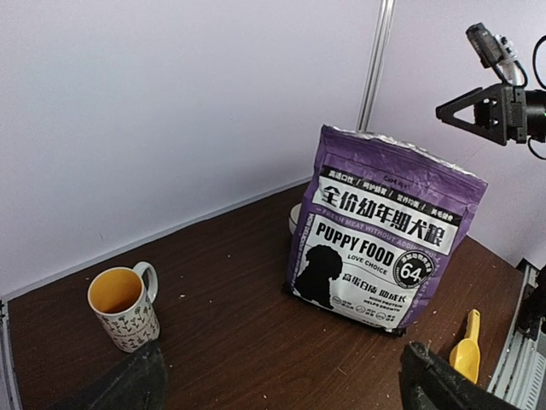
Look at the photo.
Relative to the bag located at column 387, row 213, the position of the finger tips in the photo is lower.
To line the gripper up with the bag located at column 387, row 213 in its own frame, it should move 0.150 metres to the right and 0.073 metres down.
